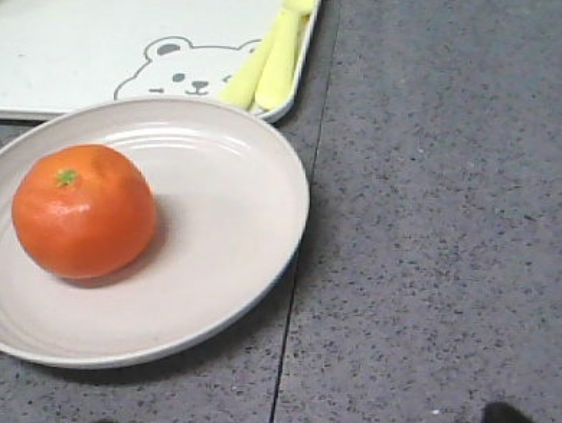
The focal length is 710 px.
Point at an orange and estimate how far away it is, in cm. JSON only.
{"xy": [85, 208], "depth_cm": 34.6}
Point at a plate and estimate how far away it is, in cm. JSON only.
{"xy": [226, 178], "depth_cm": 42.3}
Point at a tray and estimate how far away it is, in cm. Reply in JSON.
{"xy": [133, 19], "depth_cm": 55.6}
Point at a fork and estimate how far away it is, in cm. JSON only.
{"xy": [277, 77], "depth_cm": 47.4}
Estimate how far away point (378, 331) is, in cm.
34.8
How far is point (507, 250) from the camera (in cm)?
37.6
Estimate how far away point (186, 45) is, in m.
0.527
